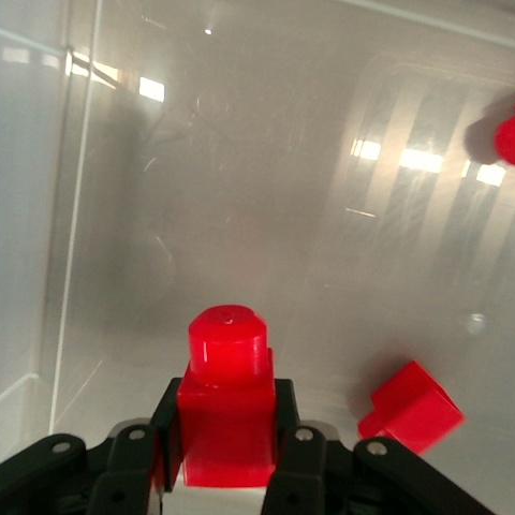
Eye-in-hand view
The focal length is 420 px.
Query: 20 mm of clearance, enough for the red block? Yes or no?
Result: no
